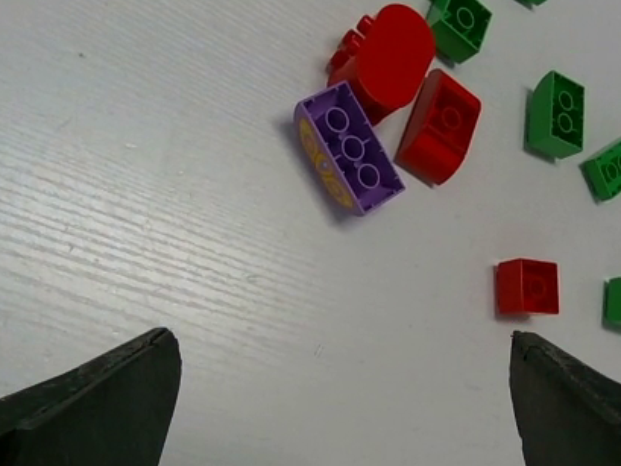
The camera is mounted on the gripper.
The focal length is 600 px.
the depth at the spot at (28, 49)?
26.7 cm.

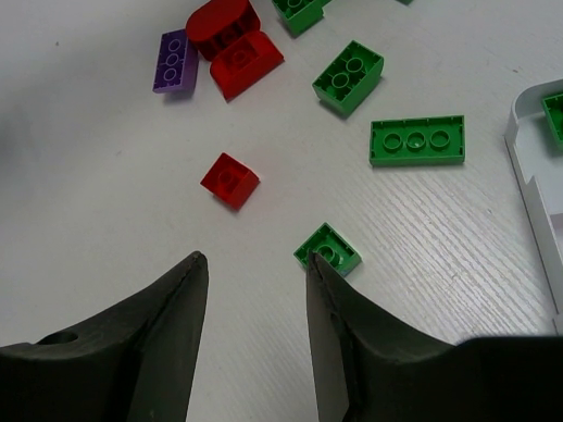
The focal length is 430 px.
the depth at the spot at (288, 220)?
32.8 cm.

